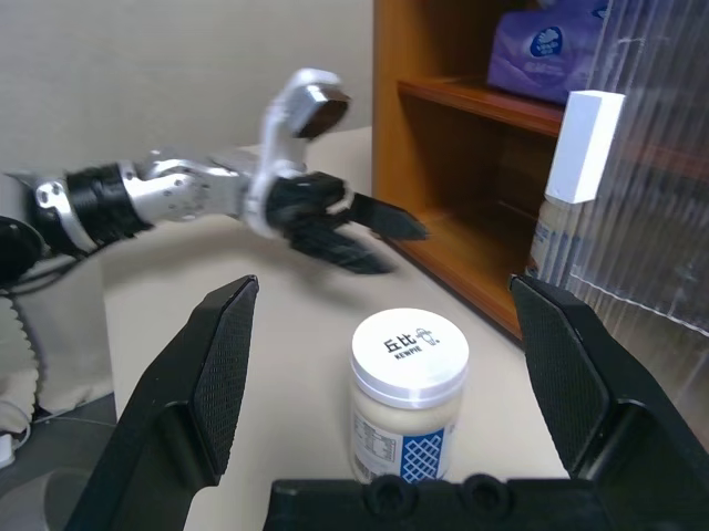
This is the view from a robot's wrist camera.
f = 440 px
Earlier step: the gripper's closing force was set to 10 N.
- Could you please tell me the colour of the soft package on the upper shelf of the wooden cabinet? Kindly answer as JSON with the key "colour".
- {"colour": "purple"}
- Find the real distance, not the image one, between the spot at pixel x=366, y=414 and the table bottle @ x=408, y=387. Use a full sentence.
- The estimated distance from the table bottle @ x=408, y=387 to the spot at pixel x=366, y=414 is 1.2 inches.
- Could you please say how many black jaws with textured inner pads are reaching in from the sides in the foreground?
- There are two black jaws in the foreground.
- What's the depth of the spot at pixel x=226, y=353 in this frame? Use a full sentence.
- The spot at pixel x=226, y=353 is at a depth of 3.3 inches.
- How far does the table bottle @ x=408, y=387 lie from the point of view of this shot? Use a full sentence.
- The camera sees the table bottle @ x=408, y=387 at a depth of 7.6 inches.
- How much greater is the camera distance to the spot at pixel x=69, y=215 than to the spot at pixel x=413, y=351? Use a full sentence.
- The range offset of the spot at pixel x=69, y=215 beyond the spot at pixel x=413, y=351 is 4.3 inches.
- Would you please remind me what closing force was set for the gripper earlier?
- The gripper's closing force was set to 10 N.
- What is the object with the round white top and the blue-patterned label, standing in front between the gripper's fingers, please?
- A lidded jar
